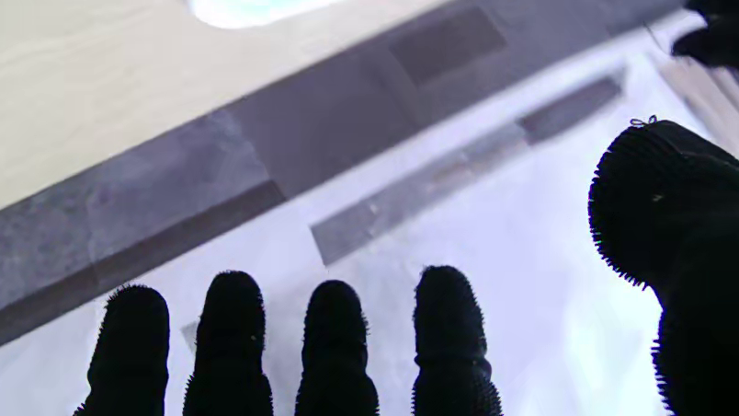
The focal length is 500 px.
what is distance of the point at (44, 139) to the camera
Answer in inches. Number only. 11.0
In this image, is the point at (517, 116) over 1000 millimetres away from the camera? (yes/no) no
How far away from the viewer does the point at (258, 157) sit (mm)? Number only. 403
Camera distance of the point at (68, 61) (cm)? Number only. 22.4
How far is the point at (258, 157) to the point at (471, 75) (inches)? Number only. 9.1
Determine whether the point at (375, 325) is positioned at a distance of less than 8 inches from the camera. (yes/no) no
